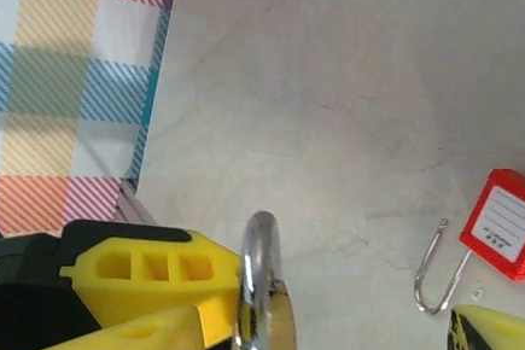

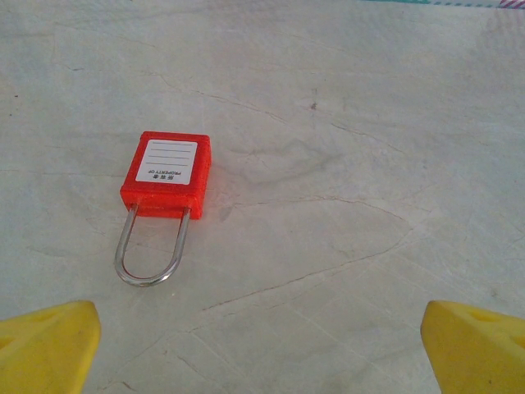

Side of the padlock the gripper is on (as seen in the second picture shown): right
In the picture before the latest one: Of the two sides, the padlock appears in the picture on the right.
